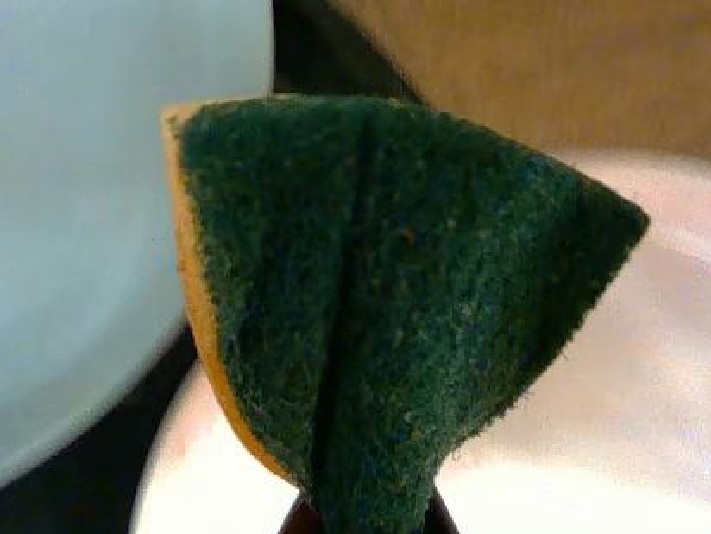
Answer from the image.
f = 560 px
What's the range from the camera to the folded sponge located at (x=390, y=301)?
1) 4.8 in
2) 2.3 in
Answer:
2)
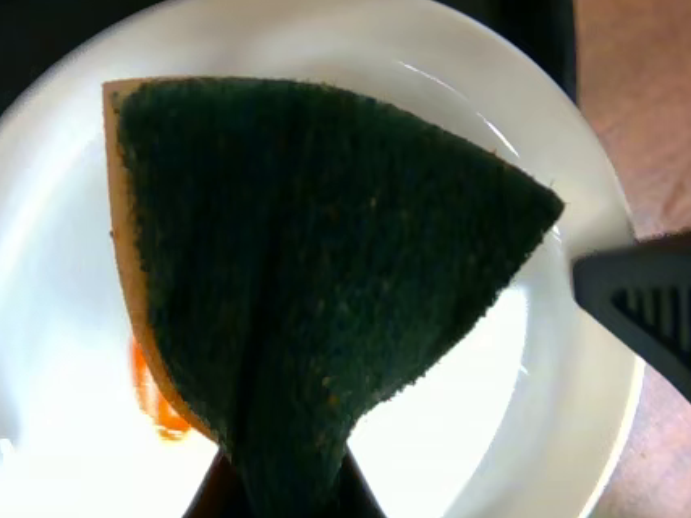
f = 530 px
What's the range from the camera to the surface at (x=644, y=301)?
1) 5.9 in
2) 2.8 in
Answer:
1)
